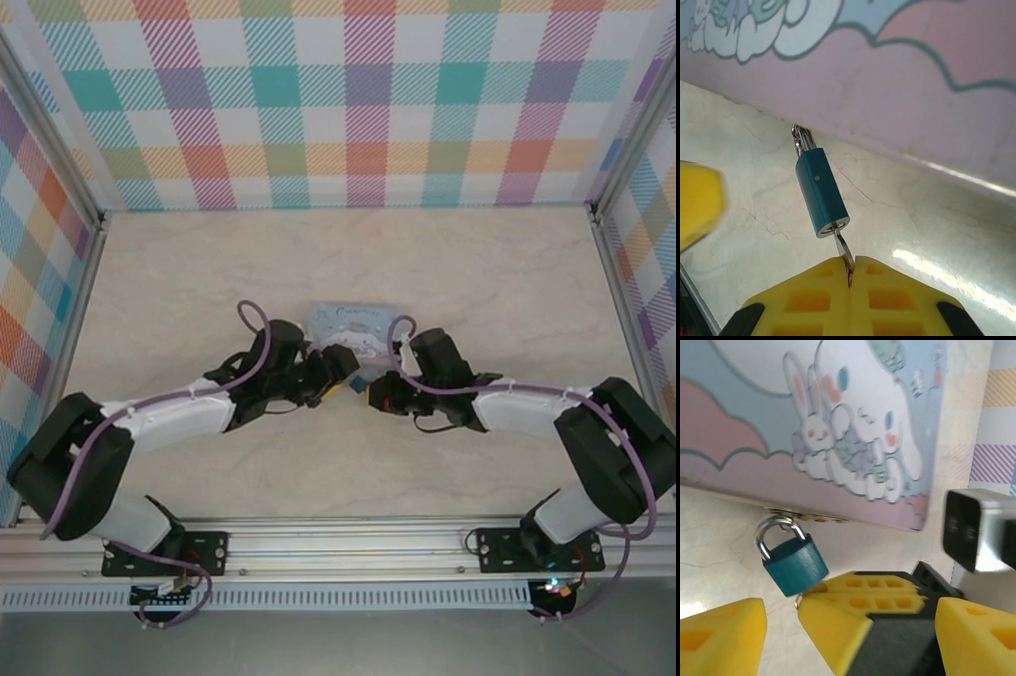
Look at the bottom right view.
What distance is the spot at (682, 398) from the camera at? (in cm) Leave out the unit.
6.5
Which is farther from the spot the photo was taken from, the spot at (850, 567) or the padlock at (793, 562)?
spot at (850, 567)
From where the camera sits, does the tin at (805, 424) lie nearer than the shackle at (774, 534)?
Yes.
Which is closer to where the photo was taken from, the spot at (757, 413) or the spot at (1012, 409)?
spot at (757, 413)
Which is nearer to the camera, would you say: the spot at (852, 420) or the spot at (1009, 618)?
spot at (1009, 618)
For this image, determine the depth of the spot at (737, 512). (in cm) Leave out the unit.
16.0
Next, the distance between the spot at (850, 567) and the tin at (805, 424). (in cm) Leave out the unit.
19.5
